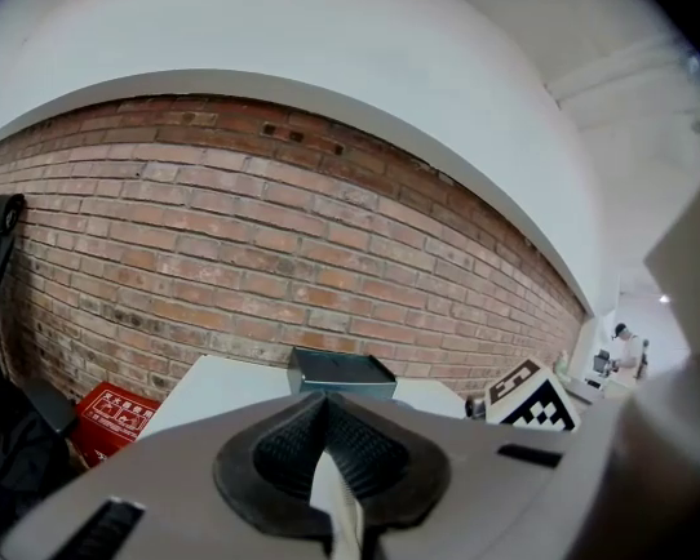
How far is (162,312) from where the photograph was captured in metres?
0.37

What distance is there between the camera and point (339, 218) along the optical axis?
505mm

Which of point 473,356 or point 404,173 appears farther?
point 473,356

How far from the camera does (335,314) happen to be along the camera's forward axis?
1.706ft

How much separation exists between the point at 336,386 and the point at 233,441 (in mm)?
363

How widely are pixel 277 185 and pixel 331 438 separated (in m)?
0.52

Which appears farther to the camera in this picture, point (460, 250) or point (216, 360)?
point (460, 250)

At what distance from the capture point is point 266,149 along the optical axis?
43.1 centimetres

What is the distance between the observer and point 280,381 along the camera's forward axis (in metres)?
0.42

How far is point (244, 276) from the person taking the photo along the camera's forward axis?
17.26 inches

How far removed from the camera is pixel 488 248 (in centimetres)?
70.2

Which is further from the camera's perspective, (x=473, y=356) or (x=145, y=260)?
(x=473, y=356)

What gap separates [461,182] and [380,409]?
2.329 ft

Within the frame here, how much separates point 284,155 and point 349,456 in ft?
1.90

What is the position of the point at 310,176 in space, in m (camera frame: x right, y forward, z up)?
(-0.097, 0.473, 0.273)

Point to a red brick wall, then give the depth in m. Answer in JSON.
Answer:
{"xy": [235, 249], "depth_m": 0.427}

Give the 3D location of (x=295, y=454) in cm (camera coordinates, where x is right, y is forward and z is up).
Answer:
(-2.2, 6.4, -7.6)

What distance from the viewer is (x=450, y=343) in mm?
673
